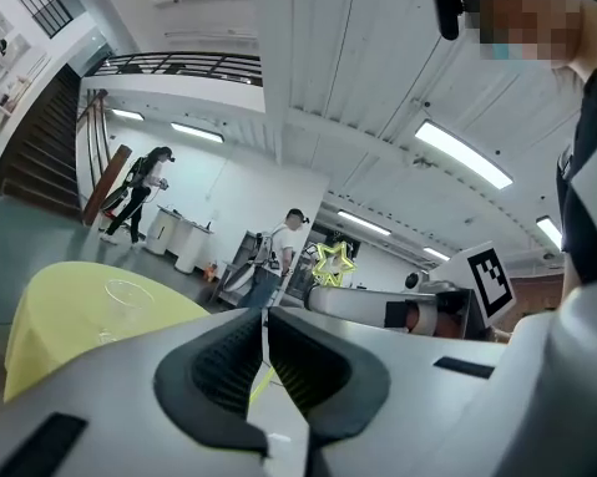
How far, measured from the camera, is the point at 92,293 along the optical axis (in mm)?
316

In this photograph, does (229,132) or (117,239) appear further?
(229,132)

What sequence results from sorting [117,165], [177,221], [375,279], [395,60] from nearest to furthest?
[395,60] < [117,165] < [177,221] < [375,279]

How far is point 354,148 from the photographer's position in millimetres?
2406

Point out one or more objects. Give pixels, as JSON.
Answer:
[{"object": "cup", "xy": [127, 304]}]

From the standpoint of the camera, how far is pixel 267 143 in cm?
297.5

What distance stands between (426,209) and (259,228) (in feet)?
9.74

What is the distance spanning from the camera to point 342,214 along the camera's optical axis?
12.355 ft

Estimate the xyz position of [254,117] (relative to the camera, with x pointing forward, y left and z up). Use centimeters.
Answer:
(208.9, 52.1, 156.9)

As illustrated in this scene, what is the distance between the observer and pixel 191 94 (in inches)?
75.64

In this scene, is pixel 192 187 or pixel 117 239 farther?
pixel 192 187

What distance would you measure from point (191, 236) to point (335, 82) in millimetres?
2651

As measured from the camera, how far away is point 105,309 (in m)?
0.30

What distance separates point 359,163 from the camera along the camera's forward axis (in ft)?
8.80

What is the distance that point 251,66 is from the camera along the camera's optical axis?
7.486ft

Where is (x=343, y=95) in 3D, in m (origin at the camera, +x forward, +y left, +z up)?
(1.656, -0.529, 1.471)

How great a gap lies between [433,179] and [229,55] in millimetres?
3848

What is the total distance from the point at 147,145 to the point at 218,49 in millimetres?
3691
